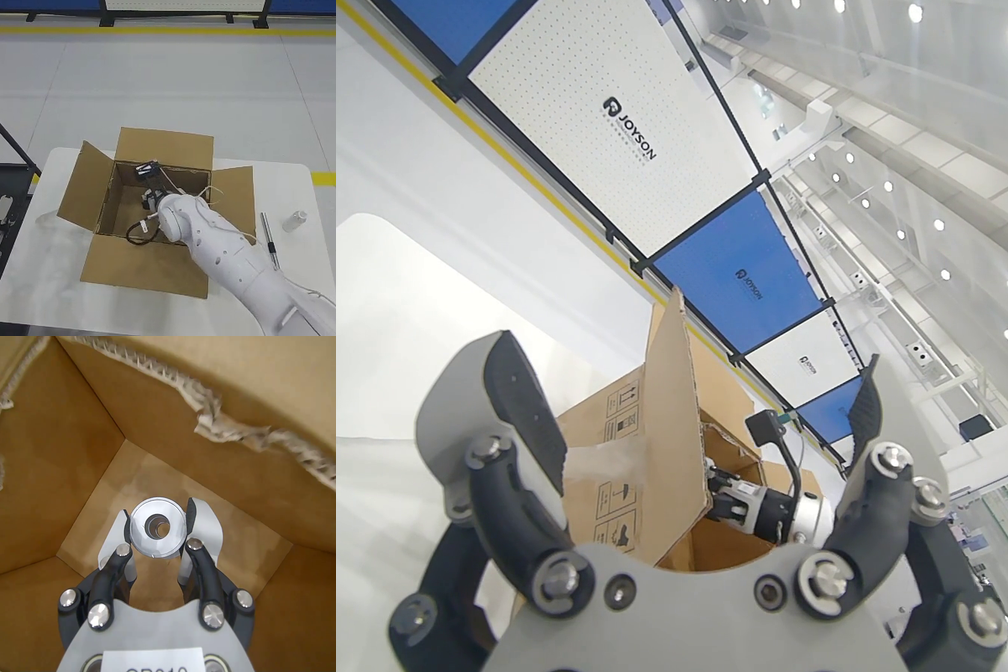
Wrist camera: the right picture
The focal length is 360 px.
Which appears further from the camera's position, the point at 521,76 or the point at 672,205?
the point at 672,205

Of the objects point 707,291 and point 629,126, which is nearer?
point 629,126

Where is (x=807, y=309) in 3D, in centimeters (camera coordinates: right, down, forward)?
(124.6, -24.1, 320.9)

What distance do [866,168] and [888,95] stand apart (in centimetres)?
175.9

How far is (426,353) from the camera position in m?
0.39

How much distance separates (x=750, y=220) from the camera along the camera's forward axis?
2.54 metres

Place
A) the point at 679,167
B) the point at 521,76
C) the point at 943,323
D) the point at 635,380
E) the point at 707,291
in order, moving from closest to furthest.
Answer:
the point at 635,380 → the point at 521,76 → the point at 679,167 → the point at 707,291 → the point at 943,323

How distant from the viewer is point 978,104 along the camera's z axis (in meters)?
6.36

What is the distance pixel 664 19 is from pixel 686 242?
1.27m

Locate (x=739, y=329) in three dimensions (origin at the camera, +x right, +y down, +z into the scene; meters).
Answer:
(0.639, -0.055, 3.293)

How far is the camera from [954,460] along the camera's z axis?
5509mm

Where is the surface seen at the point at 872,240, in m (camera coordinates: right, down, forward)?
(5.554, -2.663, 9.510)

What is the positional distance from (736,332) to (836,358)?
1253mm

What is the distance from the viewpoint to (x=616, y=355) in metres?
1.88

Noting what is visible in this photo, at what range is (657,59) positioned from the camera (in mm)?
1859

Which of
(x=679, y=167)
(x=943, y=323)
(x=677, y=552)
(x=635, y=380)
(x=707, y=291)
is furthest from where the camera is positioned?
(x=943, y=323)

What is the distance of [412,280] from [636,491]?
1.171 feet

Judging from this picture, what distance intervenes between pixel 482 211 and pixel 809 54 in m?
11.60

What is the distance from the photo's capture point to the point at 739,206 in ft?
8.09

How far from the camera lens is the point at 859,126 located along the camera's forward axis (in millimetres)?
8891

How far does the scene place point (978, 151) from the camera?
22.477ft

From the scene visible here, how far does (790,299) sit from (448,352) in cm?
300.5

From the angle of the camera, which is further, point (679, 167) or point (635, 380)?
point (679, 167)
